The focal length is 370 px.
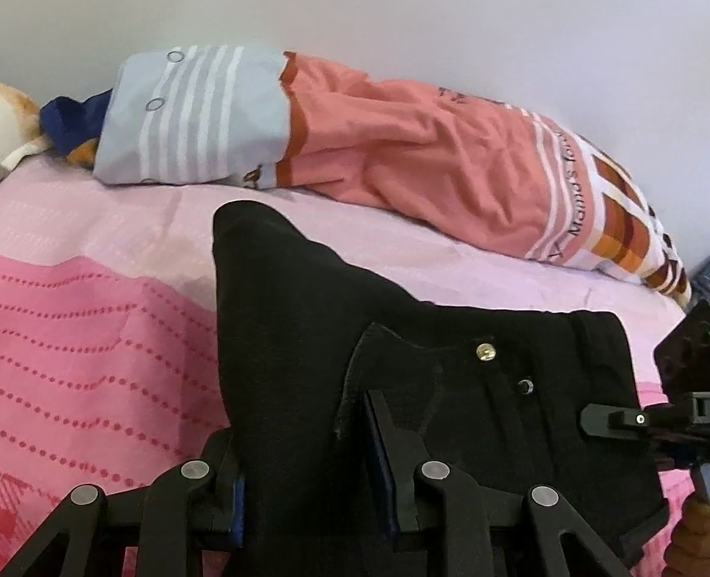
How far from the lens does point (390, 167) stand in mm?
305

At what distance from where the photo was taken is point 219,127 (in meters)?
0.228

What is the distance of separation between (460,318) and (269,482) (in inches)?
5.18

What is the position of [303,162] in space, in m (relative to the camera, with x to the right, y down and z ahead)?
(-0.039, -0.098, 0.275)

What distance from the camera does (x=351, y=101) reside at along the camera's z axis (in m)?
0.277

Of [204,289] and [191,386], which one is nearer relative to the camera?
[191,386]

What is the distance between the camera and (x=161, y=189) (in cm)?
23.0

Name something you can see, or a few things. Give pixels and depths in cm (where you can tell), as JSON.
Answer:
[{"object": "black pants", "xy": [312, 377]}, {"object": "orange pillow", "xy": [432, 159], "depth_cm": 30.1}]

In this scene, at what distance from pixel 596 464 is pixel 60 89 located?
0.578m

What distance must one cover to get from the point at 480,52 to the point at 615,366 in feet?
1.193

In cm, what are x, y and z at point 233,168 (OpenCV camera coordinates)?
(-8.6, -8.8, 24.9)

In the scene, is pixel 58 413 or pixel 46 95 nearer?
pixel 58 413

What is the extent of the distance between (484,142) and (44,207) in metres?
0.365

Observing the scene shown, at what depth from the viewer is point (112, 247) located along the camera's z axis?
0.178m

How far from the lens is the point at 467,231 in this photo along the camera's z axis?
1.100ft

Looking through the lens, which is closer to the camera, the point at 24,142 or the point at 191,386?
the point at 191,386

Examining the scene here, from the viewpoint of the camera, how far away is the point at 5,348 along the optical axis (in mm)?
120

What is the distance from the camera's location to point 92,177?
20.8 cm
